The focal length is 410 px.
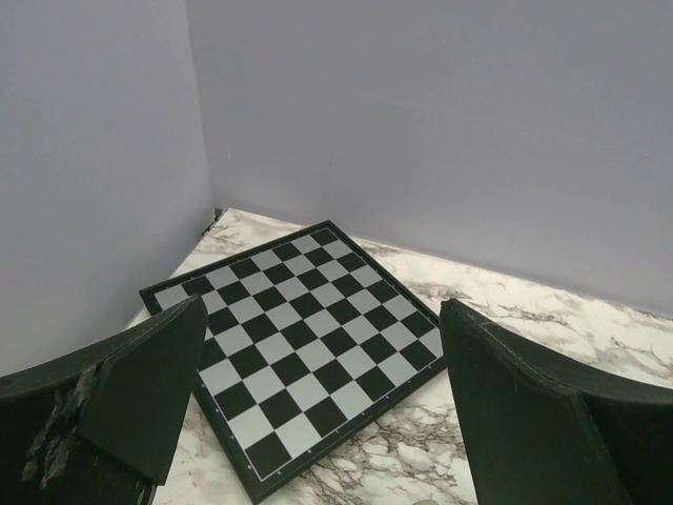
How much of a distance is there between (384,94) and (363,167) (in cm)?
11.7

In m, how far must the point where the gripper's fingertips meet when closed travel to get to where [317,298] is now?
0.42

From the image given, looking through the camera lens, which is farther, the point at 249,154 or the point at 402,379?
the point at 249,154

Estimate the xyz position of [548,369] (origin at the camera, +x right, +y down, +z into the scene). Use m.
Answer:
(0.042, 0.023, 0.082)

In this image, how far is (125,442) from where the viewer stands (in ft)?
0.30

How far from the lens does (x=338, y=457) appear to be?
0.43 metres

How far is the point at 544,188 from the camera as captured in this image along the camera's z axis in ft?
1.90

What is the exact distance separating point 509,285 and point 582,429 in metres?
0.64

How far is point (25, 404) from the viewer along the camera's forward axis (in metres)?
0.06

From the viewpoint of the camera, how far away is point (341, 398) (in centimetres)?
46.1

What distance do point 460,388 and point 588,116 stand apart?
517 millimetres

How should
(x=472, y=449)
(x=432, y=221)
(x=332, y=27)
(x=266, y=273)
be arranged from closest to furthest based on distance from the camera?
1. (x=472, y=449)
2. (x=332, y=27)
3. (x=266, y=273)
4. (x=432, y=221)

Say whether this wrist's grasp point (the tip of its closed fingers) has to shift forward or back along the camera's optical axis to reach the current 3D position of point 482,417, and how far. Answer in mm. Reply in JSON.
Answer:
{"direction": "back", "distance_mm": 42}

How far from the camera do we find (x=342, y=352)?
50.6cm

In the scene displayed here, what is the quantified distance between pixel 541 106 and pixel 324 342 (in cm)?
40.3

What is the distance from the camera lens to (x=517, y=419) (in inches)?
3.38

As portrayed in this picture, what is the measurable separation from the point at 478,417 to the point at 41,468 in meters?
0.10

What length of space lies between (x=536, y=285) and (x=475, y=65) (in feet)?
1.17

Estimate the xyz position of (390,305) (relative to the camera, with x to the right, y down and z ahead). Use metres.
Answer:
(0.071, 0.067, 0.571)

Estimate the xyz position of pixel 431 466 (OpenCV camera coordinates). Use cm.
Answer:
(9.8, 22.2, 43.4)

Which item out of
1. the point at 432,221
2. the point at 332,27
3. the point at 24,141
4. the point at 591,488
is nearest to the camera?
the point at 591,488

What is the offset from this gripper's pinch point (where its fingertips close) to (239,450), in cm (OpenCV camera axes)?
(-9.3, 17.4, 25.9)

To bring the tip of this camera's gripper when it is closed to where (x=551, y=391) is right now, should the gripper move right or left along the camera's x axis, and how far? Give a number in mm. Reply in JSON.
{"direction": "right", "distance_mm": 44}

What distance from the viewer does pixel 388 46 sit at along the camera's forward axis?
20.51 inches

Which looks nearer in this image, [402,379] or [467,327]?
[467,327]

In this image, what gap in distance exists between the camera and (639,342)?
0.59 metres

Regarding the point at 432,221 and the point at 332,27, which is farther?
the point at 432,221
